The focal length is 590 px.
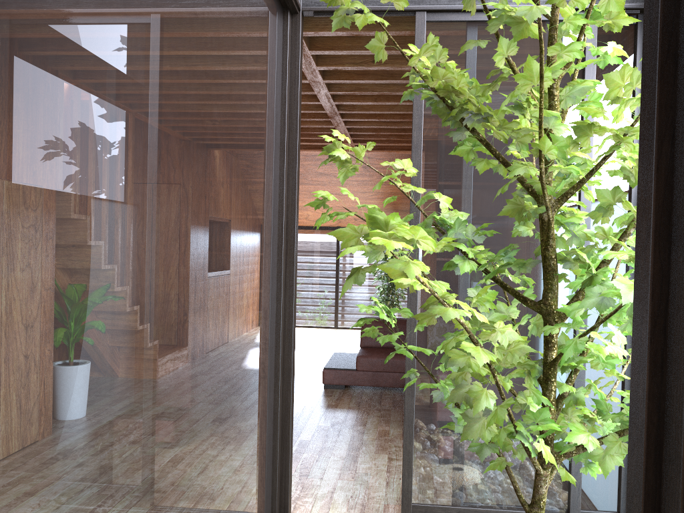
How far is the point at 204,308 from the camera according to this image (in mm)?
1662

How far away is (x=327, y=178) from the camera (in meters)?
7.98

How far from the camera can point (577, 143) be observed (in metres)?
1.51

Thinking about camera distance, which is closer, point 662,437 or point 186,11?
point 662,437

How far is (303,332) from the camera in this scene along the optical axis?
27.9 ft

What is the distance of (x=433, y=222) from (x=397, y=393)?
137 inches

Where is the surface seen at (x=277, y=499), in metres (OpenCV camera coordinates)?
(-0.33, 1.06, 2.62)

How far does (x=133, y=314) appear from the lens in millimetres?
1226

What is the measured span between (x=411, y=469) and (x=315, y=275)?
653 cm

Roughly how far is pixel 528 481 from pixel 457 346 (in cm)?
128

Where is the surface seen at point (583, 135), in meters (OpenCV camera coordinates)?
(0.59, -0.31, 1.50)

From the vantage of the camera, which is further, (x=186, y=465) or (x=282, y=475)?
(x=282, y=475)

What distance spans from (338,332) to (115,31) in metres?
7.63

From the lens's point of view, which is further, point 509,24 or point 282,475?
point 282,475

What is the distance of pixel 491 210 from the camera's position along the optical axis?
2580 mm

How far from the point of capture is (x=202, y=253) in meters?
1.63

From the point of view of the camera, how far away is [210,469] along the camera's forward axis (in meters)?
1.75

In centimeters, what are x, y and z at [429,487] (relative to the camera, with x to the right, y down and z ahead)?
(35, 101, 262)

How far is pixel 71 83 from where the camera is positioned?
3.21ft

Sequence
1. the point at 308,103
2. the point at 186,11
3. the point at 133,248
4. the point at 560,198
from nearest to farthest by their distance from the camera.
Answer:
1. the point at 133,248
2. the point at 186,11
3. the point at 560,198
4. the point at 308,103

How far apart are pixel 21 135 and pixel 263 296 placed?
1548 millimetres

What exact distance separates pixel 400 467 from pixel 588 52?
2337mm

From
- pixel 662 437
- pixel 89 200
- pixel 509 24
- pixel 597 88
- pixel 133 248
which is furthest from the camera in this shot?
pixel 597 88
